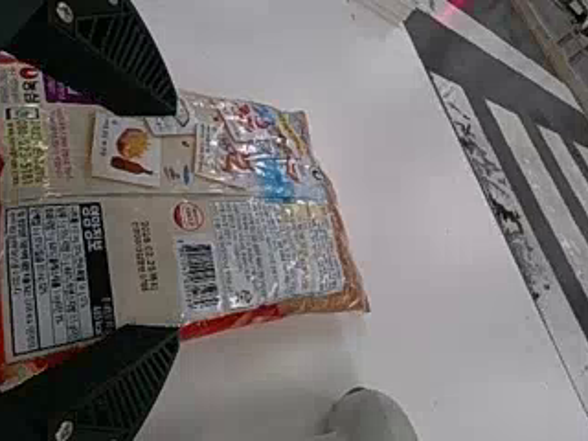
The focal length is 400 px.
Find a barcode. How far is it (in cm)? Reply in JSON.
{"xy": [197, 254], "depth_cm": 20.2}
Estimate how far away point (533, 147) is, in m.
3.405
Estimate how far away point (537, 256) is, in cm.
240.0
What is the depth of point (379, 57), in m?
0.554
